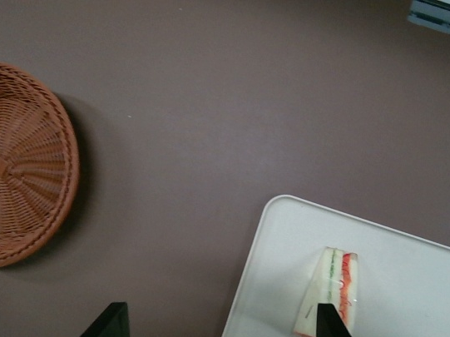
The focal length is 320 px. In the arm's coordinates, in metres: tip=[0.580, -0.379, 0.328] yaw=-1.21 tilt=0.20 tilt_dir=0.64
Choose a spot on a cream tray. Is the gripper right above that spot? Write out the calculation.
Cream tray: pixel (430, 291)
Going straight down, the gripper lands at: (252, 245)
Gap right in the image ≈ 0.263 m
Gap up in the image ≈ -0.070 m
Image right, in the arm's axes = (cos(yaw), sin(yaw)) = (cos(-1.21), sin(-1.21)) = (0.353, -0.936)
Image up, in the arm's axes = (-sin(yaw), cos(yaw)) = (0.936, 0.353)
Move = gap right × image right + gap up × image up = 0.263 × (0.353, -0.936) + (-0.070) × (0.936, 0.353) = (0.027, -0.271) m
Target = tip + move = (0.580, -0.379) + (0.027, -0.271) = (0.607, -0.650) m
Length of the move = √(0.027² + (-0.271)²) = 0.272 m
Lined up (within 0.02 m)? 0.272 ≥ 0.02, so no
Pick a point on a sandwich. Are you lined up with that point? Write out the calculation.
Sandwich: pixel (334, 287)
Going straight down, the gripper lands at: (252, 245)
Gap right in the image ≈ 0.113 m
Gap up in the image ≈ -0.053 m
Image right, in the arm's axes = (cos(yaw), sin(yaw)) = (cos(-1.21), sin(-1.21)) = (0.353, -0.936)
Image up, in the arm's axes = (-sin(yaw), cos(yaw)) = (0.936, 0.353)
Move = gap right × image right + gap up × image up = 0.113 × (0.353, -0.936) + (-0.053) × (0.936, 0.353) = (-0.010, -0.124) m
Target = tip + move = (0.580, -0.379) + (-0.010, -0.124) = (0.570, -0.503) m
Length of the move = √((-0.010)² + (-0.124)²) = 0.124 m
Lined up (within 0.02 m)? 0.124 ≥ 0.02, so no
